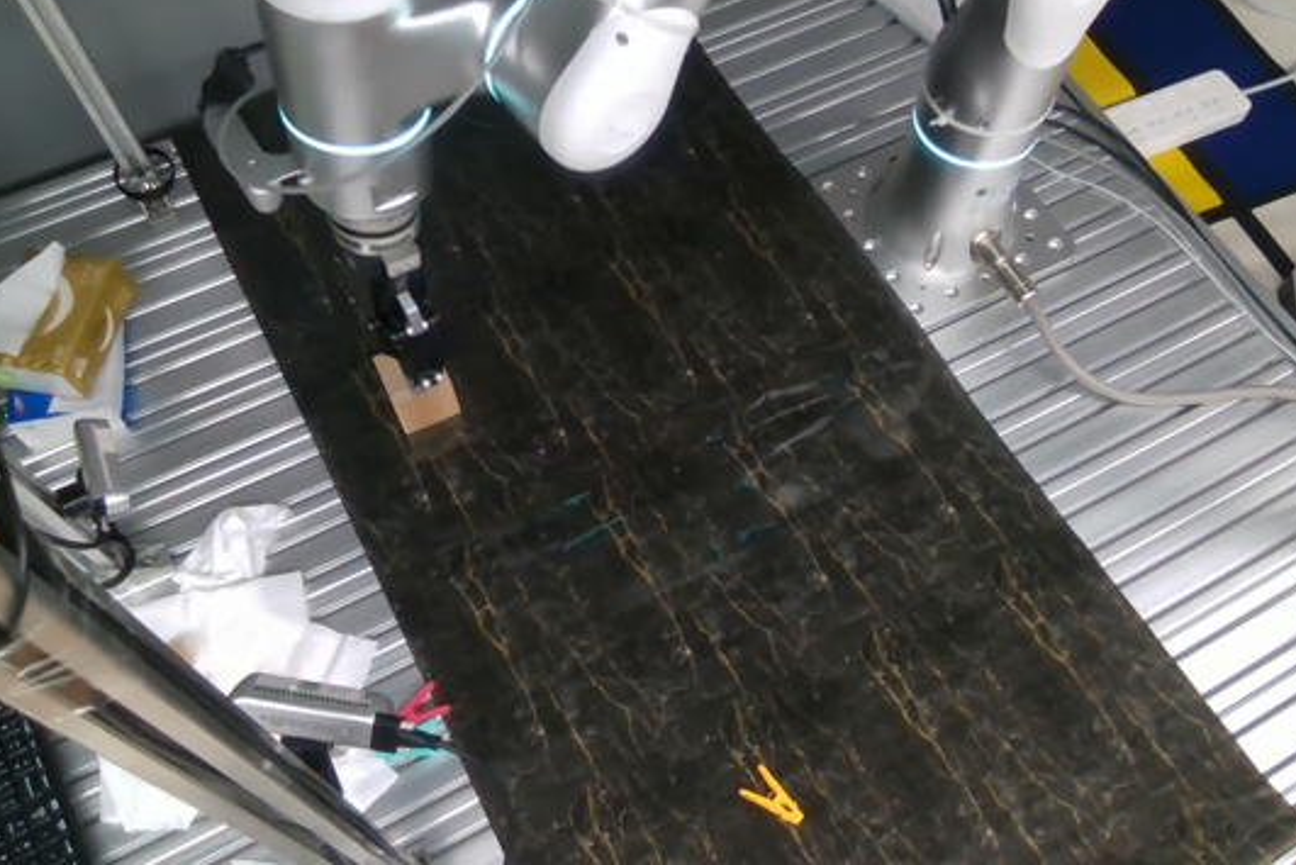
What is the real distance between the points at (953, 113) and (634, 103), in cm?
43.7
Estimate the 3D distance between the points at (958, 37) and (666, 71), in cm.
39.1
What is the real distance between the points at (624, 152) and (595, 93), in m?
0.063
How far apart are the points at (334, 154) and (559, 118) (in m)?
0.175
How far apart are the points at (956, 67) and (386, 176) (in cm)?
52.2
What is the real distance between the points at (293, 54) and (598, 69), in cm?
18.6
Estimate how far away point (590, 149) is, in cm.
71.9
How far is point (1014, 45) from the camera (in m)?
0.941
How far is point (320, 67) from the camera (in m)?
0.686
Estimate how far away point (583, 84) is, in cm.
68.4
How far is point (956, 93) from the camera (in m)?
1.018
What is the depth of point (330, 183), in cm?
77.8
